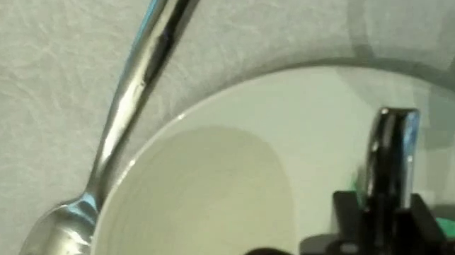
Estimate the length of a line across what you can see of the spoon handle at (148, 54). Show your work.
True size ≈ 1.5 cm
Edge pixels: (132, 47), (164, 62)
Apparent size = √((164 - 132)² + (62 - 47)²) = 35 px
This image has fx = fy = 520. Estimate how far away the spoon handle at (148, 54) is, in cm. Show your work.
Distance from the camera = focal length × true size / apparent size = 520 × 1.5 / 35 = 22.3 cm
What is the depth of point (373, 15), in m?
0.217
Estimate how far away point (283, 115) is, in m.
0.216
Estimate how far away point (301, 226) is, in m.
0.245
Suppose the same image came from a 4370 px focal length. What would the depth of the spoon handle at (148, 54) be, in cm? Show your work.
Distance from the camera = focal length × true size / apparent size = 4370 × 1.5 / 35 = 187.3 cm
